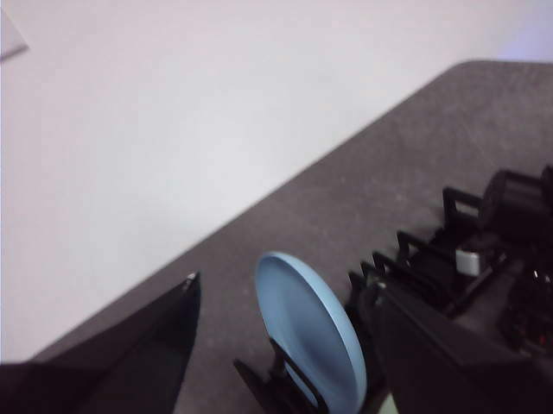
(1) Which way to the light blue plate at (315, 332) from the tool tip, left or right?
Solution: Right.
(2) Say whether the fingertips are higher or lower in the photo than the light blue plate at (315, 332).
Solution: Higher.
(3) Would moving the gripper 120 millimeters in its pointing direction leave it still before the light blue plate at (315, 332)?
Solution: Yes.
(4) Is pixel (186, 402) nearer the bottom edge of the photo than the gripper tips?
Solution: Yes.
